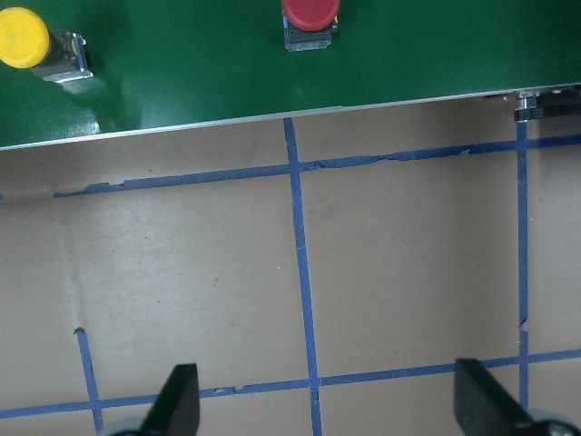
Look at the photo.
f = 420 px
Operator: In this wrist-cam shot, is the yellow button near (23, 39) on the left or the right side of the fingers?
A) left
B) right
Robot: A) left
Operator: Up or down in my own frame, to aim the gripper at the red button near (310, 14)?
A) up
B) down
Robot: A) up
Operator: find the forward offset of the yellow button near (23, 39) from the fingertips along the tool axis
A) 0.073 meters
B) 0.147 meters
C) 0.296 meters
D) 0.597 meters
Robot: B) 0.147 meters
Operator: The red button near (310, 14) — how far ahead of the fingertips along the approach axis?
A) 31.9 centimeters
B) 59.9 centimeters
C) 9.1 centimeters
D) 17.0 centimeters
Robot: D) 17.0 centimeters
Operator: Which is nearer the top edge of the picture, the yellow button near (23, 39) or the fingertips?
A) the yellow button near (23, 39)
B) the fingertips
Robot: A) the yellow button near (23, 39)
